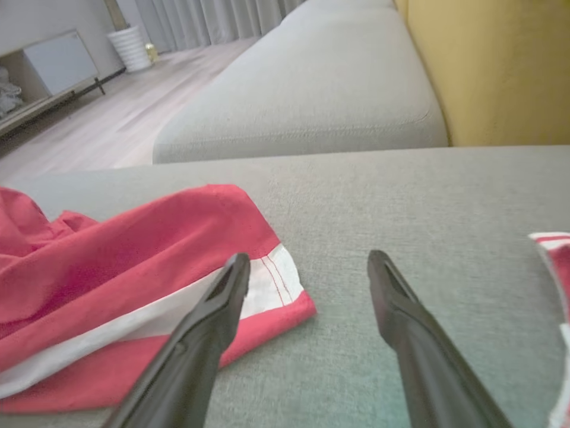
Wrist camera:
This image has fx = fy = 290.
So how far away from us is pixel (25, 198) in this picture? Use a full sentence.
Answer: Seen from the camera, pixel (25, 198) lies at a depth of 0.240 metres.
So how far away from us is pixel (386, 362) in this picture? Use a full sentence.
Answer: Seen from the camera, pixel (386, 362) lies at a depth of 0.142 metres.
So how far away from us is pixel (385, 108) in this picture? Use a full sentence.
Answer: Seen from the camera, pixel (385, 108) lies at a depth of 0.480 metres.
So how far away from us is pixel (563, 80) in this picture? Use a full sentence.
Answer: Seen from the camera, pixel (563, 80) lies at a depth of 0.315 metres.
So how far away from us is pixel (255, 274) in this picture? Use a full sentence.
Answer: Seen from the camera, pixel (255, 274) lies at a depth of 0.190 metres.
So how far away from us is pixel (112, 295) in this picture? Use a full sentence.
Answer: Seen from the camera, pixel (112, 295) lies at a depth of 0.163 metres.
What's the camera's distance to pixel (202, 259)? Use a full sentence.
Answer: From the viewpoint of this photo, pixel (202, 259) is 0.184 metres away.
